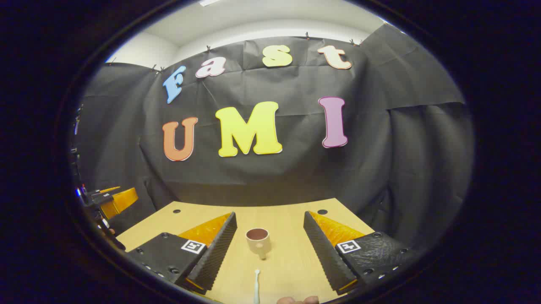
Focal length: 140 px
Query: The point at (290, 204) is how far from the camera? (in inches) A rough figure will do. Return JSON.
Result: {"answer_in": 30}
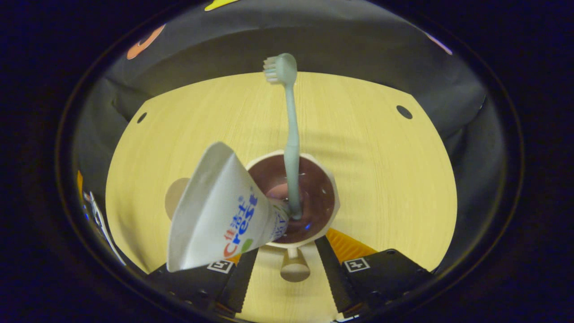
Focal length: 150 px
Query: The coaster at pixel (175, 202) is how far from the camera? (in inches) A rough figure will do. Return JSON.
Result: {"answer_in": 8}
